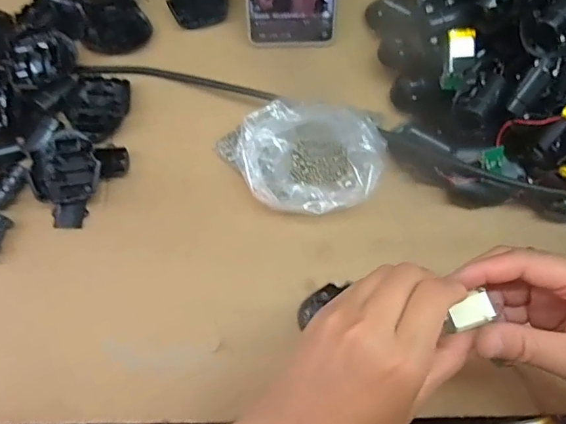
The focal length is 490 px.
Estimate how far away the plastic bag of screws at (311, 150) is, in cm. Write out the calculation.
Opposite edges: (216, 150), (385, 167)
Physical size ≈ 13.5 cm
Apparent size = √((385 - 216)² + (167 - 150)²) = 170 px
Distance from the camera = focal length × physical size / apparent size = 490 × 13.5 / 170 = 38.9 cm
